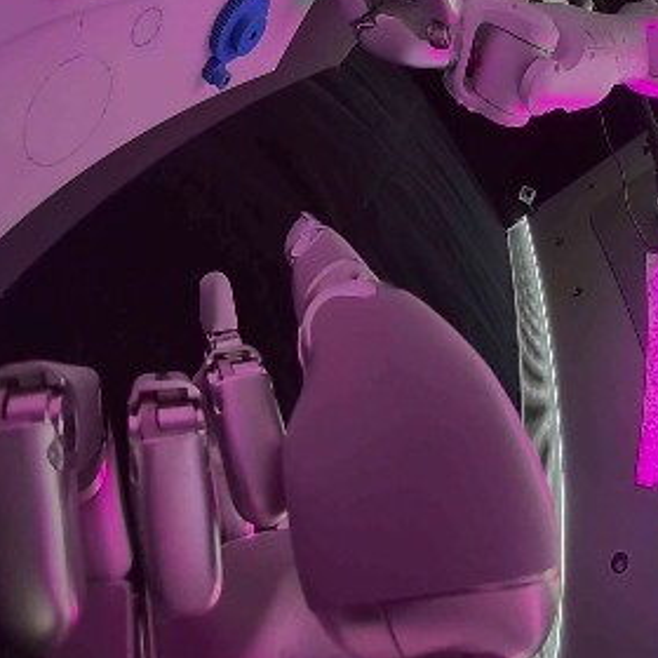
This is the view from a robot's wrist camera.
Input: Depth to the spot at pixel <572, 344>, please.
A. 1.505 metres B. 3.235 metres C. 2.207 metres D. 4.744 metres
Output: A. 1.505 metres
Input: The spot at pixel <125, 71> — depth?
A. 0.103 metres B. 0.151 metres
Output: B. 0.151 metres
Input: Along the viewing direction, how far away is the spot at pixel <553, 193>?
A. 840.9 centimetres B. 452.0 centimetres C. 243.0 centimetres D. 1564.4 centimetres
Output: C. 243.0 centimetres
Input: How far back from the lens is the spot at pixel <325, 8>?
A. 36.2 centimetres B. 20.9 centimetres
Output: A. 36.2 centimetres
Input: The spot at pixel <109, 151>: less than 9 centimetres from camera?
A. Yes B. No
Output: B. No
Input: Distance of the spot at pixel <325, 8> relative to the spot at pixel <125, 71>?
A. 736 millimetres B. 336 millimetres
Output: B. 336 millimetres
